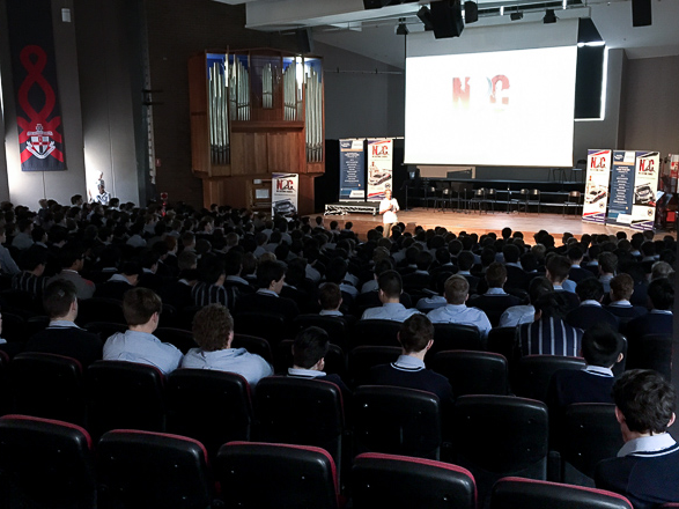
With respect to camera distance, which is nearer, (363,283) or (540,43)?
(363,283)

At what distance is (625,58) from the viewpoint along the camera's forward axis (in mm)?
18407

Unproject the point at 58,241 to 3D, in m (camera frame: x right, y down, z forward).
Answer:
(-3.51, -0.17, 8.24)

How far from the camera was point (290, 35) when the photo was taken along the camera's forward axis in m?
18.0

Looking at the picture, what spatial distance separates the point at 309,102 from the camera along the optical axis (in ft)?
57.0

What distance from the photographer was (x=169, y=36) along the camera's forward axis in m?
15.7

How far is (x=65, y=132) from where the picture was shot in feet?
49.6

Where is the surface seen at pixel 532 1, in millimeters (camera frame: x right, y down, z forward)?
(3978, -5203, 13470)

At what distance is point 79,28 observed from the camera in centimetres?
1547

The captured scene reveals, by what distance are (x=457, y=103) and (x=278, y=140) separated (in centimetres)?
470

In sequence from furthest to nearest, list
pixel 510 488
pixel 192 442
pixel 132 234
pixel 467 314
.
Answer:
pixel 132 234, pixel 467 314, pixel 192 442, pixel 510 488

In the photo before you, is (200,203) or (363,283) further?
(200,203)

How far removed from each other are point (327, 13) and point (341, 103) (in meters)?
5.93

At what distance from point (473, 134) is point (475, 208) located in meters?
2.77

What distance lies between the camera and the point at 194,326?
3.57m

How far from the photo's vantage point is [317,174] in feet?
59.0

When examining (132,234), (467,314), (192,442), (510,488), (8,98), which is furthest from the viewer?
(8,98)

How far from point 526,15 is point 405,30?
127 inches

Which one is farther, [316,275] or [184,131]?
[184,131]

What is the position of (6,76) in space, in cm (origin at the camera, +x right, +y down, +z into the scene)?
(-724, -386, 1434)

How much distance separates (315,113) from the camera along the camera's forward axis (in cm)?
1754

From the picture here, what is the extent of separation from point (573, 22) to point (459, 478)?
1478cm

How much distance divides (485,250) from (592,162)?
8933 mm
